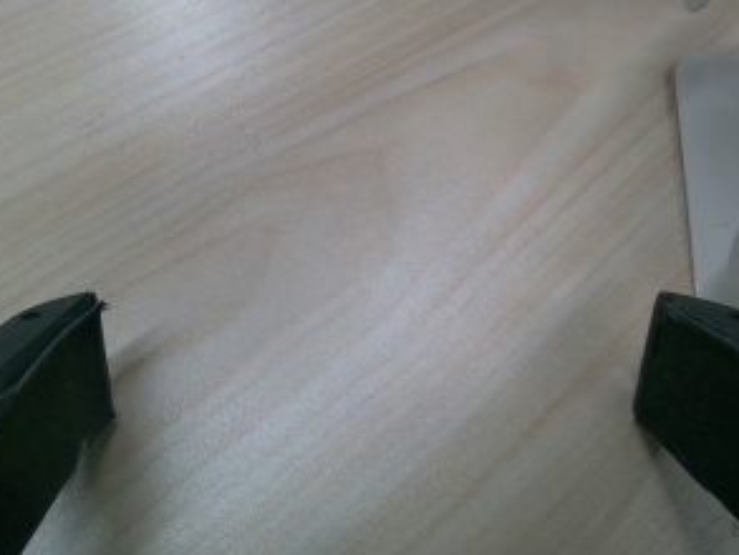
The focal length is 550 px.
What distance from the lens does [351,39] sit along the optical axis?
0.144 meters

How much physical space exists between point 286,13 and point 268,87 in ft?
0.089

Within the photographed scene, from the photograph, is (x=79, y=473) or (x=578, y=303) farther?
(x=578, y=303)

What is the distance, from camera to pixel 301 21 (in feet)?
0.478

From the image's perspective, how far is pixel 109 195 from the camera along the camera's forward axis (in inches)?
4.59

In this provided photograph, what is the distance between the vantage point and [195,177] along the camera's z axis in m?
0.121

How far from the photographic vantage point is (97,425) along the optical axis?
0.088 meters

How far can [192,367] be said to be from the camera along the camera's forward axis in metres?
0.102

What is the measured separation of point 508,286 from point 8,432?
9.1 centimetres

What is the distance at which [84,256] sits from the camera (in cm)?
11.0

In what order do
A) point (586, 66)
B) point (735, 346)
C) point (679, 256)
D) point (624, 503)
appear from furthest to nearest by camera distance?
point (586, 66) > point (679, 256) > point (624, 503) > point (735, 346)

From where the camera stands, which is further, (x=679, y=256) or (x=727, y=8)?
(x=727, y=8)

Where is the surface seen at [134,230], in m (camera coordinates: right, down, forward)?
(-0.050, -0.010, 0.113)

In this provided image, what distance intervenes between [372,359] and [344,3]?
101 millimetres

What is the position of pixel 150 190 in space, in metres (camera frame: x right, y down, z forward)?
(-0.049, -0.019, 0.118)

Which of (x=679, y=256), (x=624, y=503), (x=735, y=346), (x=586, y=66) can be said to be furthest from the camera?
(x=586, y=66)

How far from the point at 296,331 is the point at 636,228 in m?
0.077

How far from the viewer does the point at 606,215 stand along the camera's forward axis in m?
0.126

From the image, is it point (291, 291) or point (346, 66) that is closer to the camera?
point (291, 291)

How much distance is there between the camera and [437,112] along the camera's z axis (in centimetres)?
13.5

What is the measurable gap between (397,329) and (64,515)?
0.223 feet

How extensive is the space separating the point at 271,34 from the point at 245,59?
0.037ft

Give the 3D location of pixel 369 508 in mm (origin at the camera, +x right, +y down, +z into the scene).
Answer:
(0, 39, 94)
